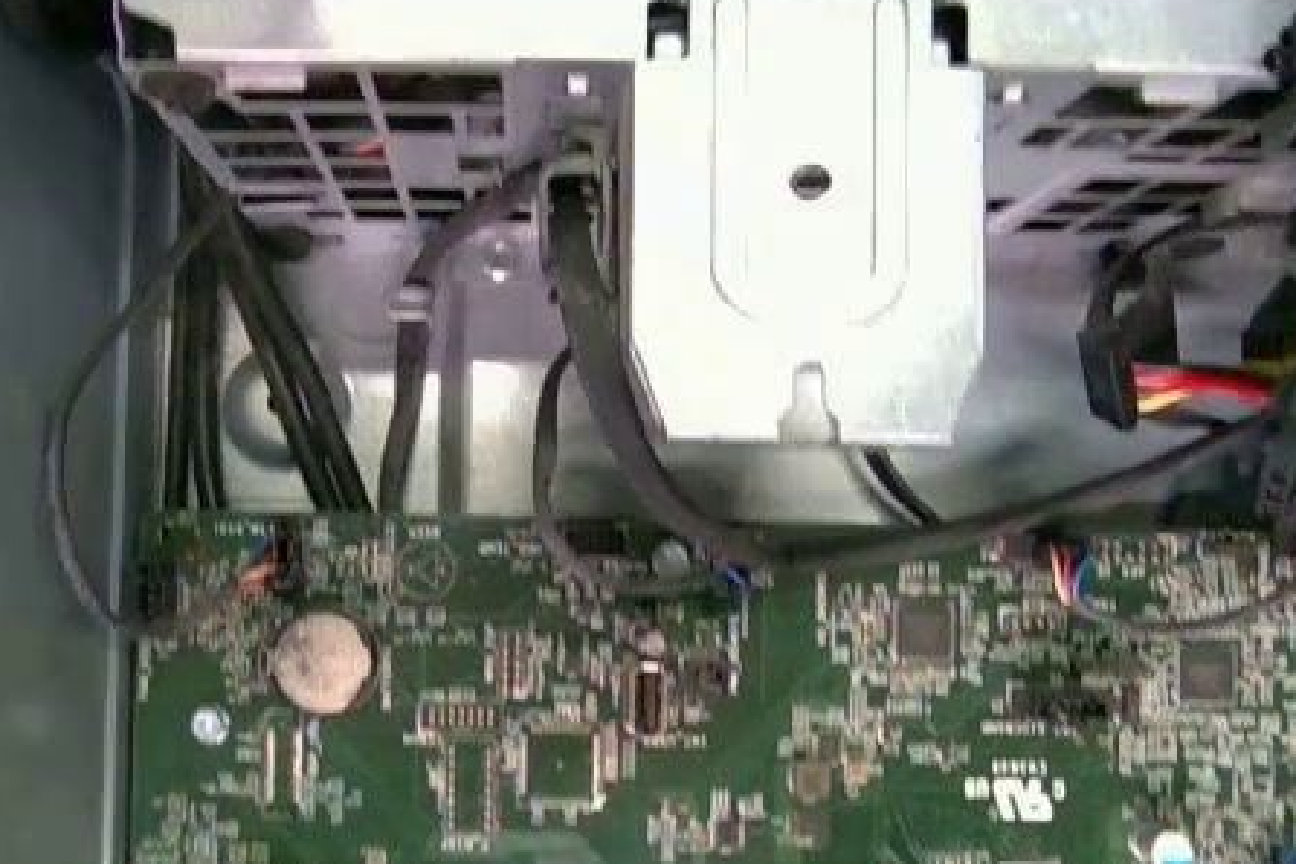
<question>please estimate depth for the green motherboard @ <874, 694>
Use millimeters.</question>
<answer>235</answer>
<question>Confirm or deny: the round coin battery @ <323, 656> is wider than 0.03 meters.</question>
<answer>No.</answer>
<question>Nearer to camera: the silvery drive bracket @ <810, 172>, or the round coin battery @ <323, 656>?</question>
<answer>silvery drive bracket</answer>
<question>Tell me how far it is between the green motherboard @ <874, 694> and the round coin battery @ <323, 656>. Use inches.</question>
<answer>4.4</answer>
